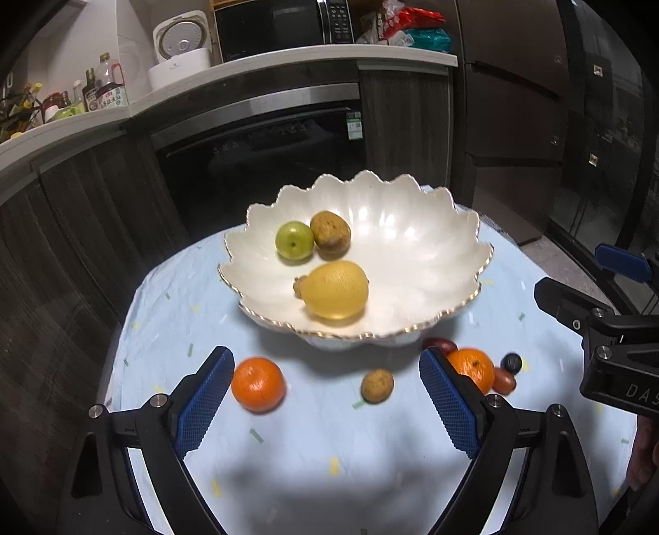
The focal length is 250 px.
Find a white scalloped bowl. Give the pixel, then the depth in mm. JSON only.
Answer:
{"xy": [432, 255], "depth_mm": 290}

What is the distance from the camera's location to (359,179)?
360mm

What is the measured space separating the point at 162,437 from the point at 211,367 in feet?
0.129

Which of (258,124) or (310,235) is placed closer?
(310,235)

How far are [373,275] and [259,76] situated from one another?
590 mm

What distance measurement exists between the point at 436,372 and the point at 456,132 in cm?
89.4

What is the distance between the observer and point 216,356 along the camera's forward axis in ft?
0.316

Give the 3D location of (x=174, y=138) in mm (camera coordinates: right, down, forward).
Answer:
(-410, -380, 511)

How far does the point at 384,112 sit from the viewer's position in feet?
2.019

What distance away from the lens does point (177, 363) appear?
22.7cm

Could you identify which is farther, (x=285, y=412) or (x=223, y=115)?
(x=223, y=115)

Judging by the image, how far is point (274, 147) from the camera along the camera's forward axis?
2.027 feet

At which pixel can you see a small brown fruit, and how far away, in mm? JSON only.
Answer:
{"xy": [377, 386], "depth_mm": 177}

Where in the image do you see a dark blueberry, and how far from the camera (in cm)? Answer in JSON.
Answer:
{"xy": [512, 363], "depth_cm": 17.1}

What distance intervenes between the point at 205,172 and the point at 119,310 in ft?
1.438

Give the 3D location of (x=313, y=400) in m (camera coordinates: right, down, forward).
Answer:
(-0.011, 0.101, 0.194)

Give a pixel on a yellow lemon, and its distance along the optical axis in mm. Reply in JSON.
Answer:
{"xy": [335, 290], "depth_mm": 214}

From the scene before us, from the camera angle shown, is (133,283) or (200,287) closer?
(200,287)

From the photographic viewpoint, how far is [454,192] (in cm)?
82.5

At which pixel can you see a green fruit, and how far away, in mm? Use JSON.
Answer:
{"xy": [294, 241], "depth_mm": 297}

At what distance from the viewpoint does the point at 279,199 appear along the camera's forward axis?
34.0 centimetres

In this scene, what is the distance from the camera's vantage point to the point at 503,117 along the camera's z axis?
56.9cm
